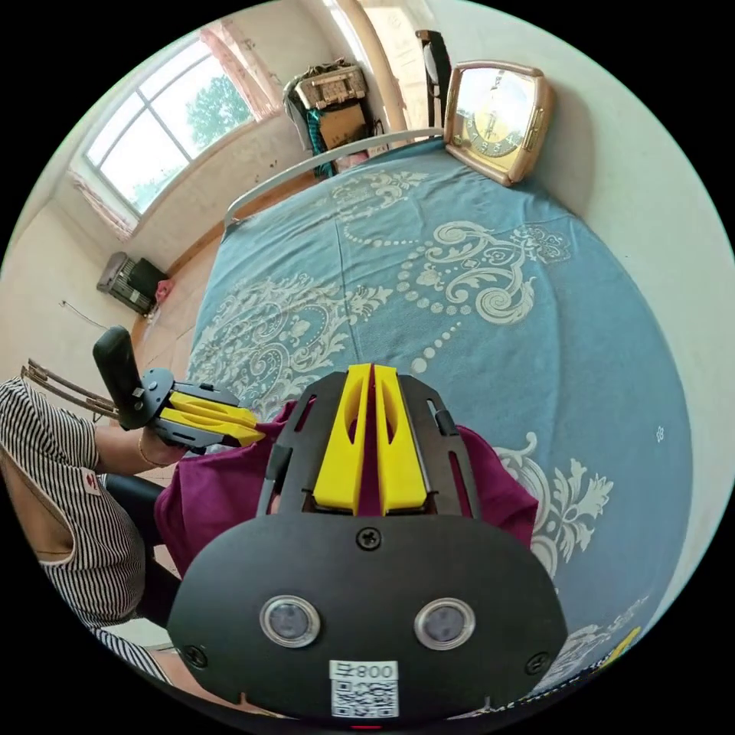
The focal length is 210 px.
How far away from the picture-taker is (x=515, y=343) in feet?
0.734

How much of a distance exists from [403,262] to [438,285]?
0.245 ft

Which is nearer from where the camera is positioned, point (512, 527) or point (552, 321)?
point (512, 527)

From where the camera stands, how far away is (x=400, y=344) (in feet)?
0.874

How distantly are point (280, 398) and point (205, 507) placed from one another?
0.244 metres

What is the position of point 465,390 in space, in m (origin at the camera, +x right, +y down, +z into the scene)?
(0.106, 0.019, 0.225)

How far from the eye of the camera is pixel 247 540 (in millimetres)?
39

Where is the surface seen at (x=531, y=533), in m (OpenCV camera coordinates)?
(0.164, 0.163, 0.142)

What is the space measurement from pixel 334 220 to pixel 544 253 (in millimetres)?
427

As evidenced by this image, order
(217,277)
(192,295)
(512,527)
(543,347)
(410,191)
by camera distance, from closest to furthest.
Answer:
(512,527), (543,347), (410,191), (217,277), (192,295)

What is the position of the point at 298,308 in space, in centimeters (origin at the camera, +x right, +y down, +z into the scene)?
(-11.9, -10.8, 33.8)

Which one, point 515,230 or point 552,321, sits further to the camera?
point 515,230

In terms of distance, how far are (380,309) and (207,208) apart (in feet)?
10.334

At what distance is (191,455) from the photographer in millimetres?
287

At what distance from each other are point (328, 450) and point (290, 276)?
40.0 centimetres

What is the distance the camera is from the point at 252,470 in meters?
0.259

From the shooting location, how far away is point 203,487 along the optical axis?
0.268 metres

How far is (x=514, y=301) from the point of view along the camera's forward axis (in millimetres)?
240

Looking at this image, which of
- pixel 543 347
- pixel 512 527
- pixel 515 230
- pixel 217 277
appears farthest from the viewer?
pixel 217 277

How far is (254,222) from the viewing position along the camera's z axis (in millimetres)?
537

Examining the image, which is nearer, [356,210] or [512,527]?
[512,527]

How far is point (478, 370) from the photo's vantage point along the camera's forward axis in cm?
22.8

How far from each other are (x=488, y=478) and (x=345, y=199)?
24.69 inches
